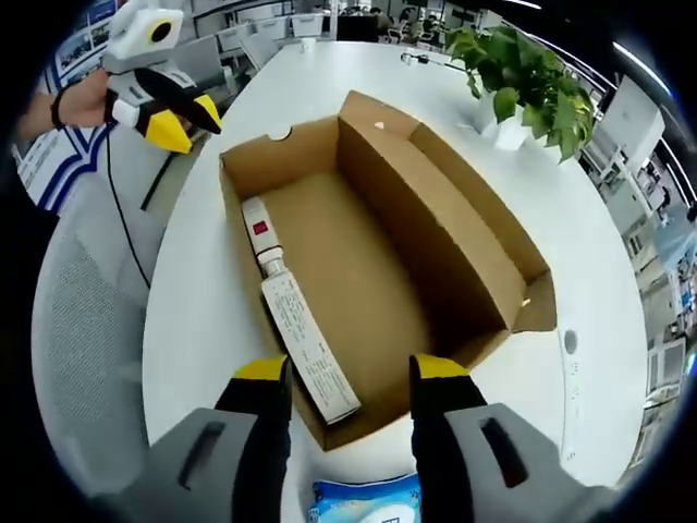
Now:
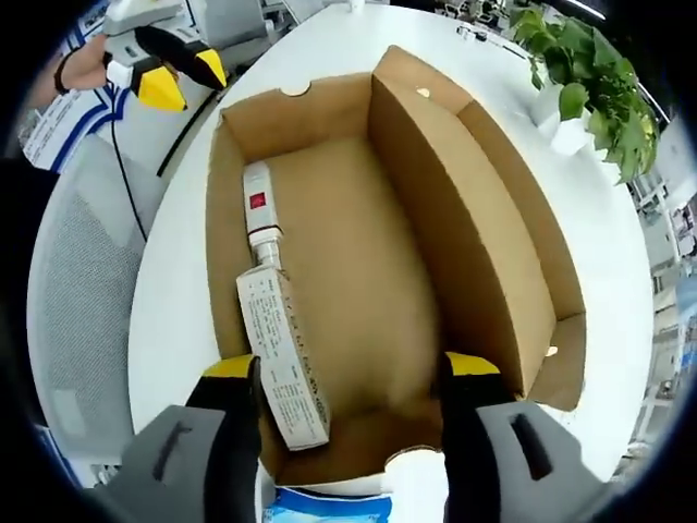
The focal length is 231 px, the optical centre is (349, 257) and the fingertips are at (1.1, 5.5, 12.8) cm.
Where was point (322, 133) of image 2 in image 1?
[302, 169]
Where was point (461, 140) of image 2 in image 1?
[416, 159]
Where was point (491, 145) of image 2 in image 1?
[441, 158]
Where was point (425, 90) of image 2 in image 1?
[380, 123]
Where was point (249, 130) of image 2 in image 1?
[245, 170]
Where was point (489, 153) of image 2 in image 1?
[440, 165]
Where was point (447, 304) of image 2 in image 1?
[427, 286]
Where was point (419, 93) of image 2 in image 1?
[376, 126]
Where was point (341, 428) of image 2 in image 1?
[368, 393]
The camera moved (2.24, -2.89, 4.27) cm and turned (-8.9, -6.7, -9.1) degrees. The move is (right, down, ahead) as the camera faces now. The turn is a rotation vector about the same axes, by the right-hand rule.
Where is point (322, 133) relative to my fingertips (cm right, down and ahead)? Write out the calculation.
In image 1: (302, 169)
Lens distortion: large, but it mostly cancels out here
Without the rotation = (302, 169) rotated by (8.9, 6.7, 9.1) degrees = (345, 122)
Parallax in x = 345 - 322 = 23 px
Pixels from centre = 345 - 349 = -4 px
Depth = (focal length * move right - pixels from centre * move ahead) / parallax = (231 * 2.24 - (-4) * 4.27) / 23 = (517.44 - (-17.08)) / 23 = 534.52 / 23 = 23.2 cm
Right of the camera ~ -3.0 cm
Down from the camera ~ -14.0 cm
From the fingertips = (right, down, depth) - fingertips = (-3.0, -14.0, 23.2) - (1.1, 5.5, 12.8) = (-4.1, -19.5, 10.4) cm
Is that point where the fingertips would close? no
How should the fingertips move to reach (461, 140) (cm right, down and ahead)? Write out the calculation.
In image 1: (416, 159)
Lens distortion: too large to triangulate
Depth ~ 19.4 cm
Right of the camera ~ 11.5 cm
Down from the camera ~ -12.1 cm
From the fingertips = (right, down, depth) - fingertips = (11.5, -12.1, 19.4) - (1.1, 5.5, 12.8) = (10.4, -17.6, 6.6) cm
Is that point where the fingertips would close? no
